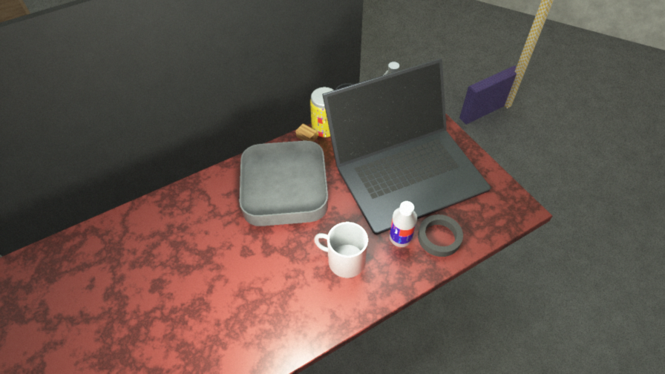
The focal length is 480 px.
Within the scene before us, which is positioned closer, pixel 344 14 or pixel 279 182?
pixel 279 182

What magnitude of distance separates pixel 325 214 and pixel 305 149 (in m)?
0.218

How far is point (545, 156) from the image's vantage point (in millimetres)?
2422

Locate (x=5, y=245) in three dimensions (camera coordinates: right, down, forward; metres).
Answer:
(-1.057, 0.191, 1.538)

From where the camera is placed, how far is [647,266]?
6.721 ft

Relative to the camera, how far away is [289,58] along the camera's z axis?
160.8 centimetres

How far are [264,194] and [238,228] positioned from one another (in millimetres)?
118

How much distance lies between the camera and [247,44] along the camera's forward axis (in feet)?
4.854

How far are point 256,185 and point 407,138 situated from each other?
0.439 m

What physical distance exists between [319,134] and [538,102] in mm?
1774

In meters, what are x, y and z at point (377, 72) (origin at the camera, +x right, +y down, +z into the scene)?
(0.266, -0.680, 2.819)

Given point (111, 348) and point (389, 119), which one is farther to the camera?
point (389, 119)

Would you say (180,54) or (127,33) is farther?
(180,54)

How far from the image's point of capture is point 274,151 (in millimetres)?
1336

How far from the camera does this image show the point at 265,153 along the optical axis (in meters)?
1.337

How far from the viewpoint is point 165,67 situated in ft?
4.539

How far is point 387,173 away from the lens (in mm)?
1286
